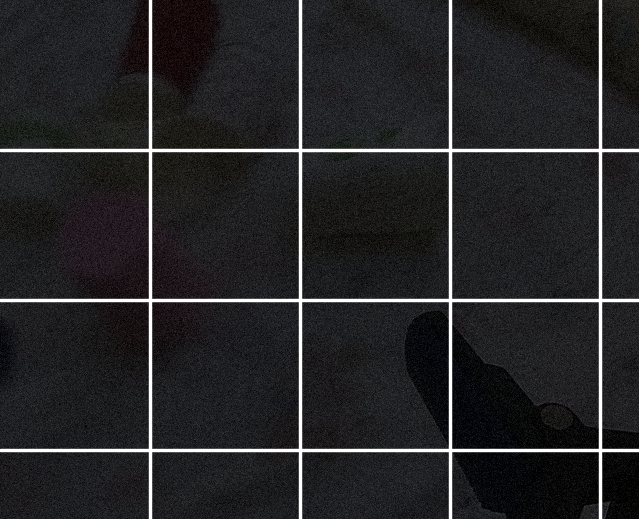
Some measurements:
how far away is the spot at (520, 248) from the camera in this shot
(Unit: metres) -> Its depth is about 0.290 m.
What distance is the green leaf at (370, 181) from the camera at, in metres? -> Roughly 0.270 m.
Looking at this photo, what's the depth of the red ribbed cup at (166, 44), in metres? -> The depth is 0.357 m.
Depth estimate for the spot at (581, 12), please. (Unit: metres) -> About 0.327 m from the camera.
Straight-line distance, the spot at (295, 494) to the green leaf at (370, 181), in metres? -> It comes to 0.173 m.
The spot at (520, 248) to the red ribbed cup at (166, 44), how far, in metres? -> Close to 0.316 m.
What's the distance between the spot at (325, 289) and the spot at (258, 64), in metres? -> Best guess: 0.165 m.
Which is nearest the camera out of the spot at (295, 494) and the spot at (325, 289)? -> The spot at (295, 494) is the nearer one.
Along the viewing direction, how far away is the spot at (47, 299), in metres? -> 0.297 m from the camera.
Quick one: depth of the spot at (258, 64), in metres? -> Approximately 0.321 m.
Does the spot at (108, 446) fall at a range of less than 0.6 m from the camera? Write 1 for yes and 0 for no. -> 1
